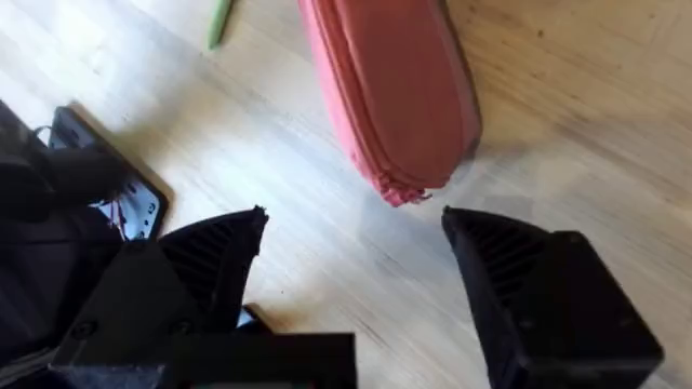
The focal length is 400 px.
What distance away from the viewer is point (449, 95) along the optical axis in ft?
0.756

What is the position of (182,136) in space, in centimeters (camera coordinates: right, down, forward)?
(-16.6, -5.2, 39.1)

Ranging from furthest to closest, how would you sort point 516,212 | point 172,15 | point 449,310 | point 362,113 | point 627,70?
point 172,15, point 449,310, point 516,212, point 627,70, point 362,113

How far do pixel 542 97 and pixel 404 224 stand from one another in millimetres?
124

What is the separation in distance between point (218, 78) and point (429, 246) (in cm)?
23.8

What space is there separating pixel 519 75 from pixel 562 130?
0.043 m

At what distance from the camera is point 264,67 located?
1.097 feet

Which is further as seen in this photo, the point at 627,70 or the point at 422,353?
the point at 422,353

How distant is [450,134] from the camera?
0.230m

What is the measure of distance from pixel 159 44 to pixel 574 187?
1.255 feet

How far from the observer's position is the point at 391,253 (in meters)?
0.303

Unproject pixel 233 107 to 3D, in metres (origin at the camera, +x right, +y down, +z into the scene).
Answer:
(-0.106, -0.073, 0.356)

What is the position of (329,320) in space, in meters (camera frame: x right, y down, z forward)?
(-0.018, 0.113, 0.339)

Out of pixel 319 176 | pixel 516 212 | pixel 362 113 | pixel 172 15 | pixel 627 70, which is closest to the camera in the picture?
pixel 362 113

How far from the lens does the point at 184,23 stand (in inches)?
14.53

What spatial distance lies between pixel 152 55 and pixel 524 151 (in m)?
0.356

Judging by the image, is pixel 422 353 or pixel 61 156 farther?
pixel 61 156

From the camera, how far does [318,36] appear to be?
19.4 cm

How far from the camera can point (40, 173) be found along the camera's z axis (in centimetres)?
36.8

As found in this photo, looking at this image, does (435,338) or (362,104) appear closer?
(362,104)

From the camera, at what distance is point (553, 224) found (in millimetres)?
249

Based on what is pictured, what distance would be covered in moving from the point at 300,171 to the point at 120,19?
0.264 m

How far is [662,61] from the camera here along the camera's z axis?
214 mm
